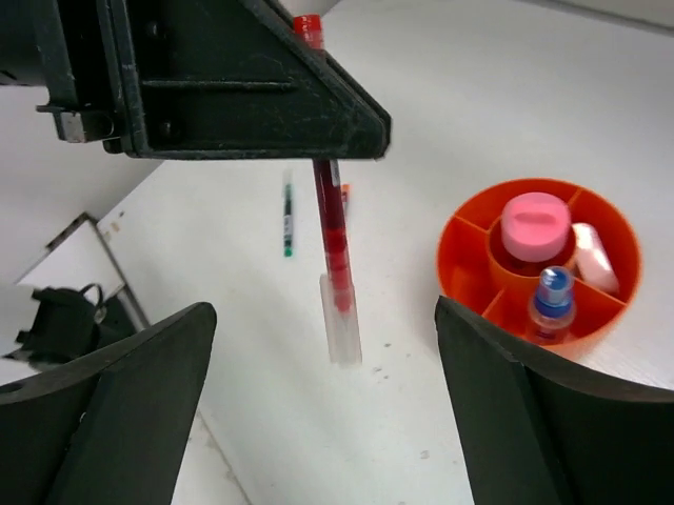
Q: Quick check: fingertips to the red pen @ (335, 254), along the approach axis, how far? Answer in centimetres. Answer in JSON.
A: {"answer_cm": 2.8}
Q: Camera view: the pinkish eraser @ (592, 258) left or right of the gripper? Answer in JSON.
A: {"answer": "right"}
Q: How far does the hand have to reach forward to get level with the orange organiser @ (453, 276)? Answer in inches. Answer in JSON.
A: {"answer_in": 6.0}
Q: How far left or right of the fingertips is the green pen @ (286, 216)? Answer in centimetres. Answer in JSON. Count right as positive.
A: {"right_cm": -6.2}
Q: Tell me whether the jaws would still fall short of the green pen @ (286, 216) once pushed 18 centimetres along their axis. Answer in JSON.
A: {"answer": true}
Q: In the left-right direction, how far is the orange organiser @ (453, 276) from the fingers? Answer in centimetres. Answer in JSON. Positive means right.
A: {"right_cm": 11.3}
